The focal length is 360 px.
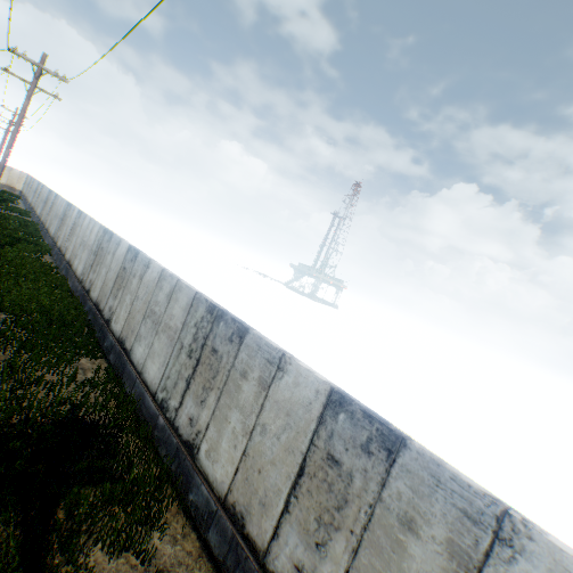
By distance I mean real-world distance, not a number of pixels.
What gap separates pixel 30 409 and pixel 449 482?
26.5 feet

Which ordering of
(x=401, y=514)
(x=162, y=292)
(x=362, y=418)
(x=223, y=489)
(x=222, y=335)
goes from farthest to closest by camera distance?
(x=162, y=292) → (x=222, y=335) → (x=223, y=489) → (x=362, y=418) → (x=401, y=514)

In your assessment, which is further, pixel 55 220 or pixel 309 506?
pixel 55 220

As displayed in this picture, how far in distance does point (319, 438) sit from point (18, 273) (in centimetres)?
1676

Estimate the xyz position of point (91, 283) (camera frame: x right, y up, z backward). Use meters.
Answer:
(-8.63, 0.15, -15.88)

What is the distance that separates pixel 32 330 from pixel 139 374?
4.18 m

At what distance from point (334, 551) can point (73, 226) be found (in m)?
22.7

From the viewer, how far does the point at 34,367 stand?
904 cm

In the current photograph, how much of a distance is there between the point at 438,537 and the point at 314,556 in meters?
1.86

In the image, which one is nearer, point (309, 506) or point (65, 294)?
point (309, 506)

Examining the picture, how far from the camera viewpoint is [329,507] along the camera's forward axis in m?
5.19

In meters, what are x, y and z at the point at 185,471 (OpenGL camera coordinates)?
(-2.10, -3.80, -7.62)

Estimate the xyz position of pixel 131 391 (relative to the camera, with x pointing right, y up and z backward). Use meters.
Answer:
(-4.38, -2.96, -10.29)

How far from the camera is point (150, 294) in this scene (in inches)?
440

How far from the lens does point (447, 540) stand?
4.12 meters

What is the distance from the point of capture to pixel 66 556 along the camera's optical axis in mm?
5252

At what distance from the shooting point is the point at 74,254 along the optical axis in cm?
1953

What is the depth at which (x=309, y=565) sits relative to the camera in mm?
5186

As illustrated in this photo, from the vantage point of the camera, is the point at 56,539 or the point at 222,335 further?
the point at 222,335

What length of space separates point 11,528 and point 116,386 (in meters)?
5.37

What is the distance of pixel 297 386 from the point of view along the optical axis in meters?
6.13

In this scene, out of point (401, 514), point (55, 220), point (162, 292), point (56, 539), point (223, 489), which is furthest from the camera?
point (55, 220)

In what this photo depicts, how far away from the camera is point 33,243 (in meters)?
24.1
